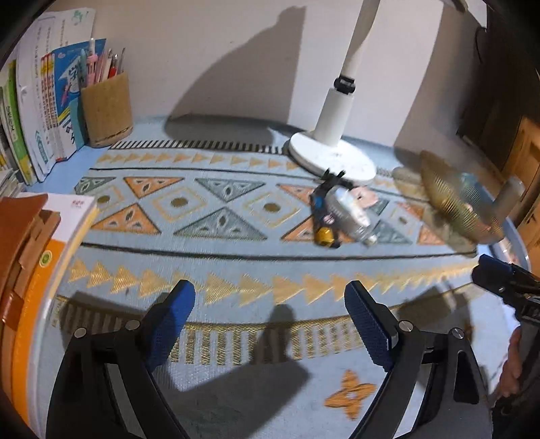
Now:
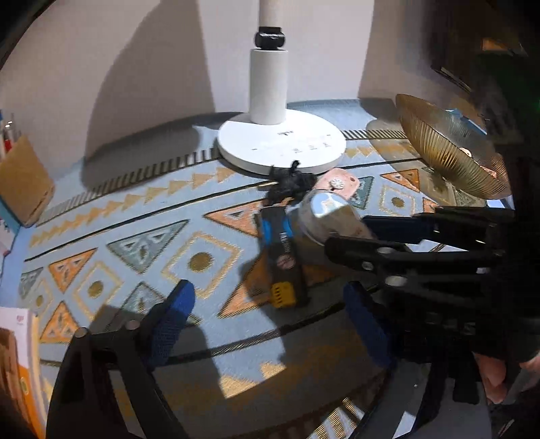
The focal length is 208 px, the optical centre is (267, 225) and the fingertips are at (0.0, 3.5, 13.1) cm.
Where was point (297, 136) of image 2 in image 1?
[343, 159]
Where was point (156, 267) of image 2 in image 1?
[238, 201]
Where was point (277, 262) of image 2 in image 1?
[323, 218]
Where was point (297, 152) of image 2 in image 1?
[344, 167]
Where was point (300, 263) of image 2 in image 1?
[336, 225]
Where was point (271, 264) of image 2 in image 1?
[319, 219]
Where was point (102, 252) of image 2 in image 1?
[190, 182]
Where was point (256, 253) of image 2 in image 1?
[308, 214]
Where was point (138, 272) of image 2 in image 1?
[223, 200]
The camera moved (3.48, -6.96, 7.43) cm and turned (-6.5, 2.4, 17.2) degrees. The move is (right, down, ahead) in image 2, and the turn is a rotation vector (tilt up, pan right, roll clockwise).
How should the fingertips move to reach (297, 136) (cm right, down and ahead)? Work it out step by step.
Match in image 1: (343, 159)
Lens distortion: too large to triangulate
Depth by eye: about 22.6 cm
Right of the camera: about 3.4 cm
Down from the camera: about -10.4 cm
Offset = (right, down, depth) - fingertips = (3.4, -10.4, 22.6) - (0.0, 3.5, 13.1) = (3.4, -13.9, 9.5) cm
Would the fingertips close on that exact spot? no
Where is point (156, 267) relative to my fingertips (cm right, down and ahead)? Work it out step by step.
Match in image 1: (238, 201)
Lens distortion: significant, but it mostly cancels in the depth
With the camera's turn undone = (238, 201) rotated by (6.5, -2.4, -17.2) degrees = (219, 188)
Shift in y = 188 - 267 = -79 px
Pixels from centre = 188 - 225 = -37 px
Depth = (focal length * move down - pixels from centre * move ahead) / shift = (208 * (-6.96) - (-37) * 7.43) / (-79) = (-1447.68 - (-274.91)) / (-79) = -1172.77 / (-79) = 14.8 cm
Right of the camera: about -9.0 cm
Down from the camera: about 3.4 cm
Offset = (right, down, depth) - fingertips = (-9.0, 3.4, 14.8) - (0.0, 3.5, 13.1) = (-9.0, -0.1, 1.7) cm
Would the fingertips close on that exact spot? no
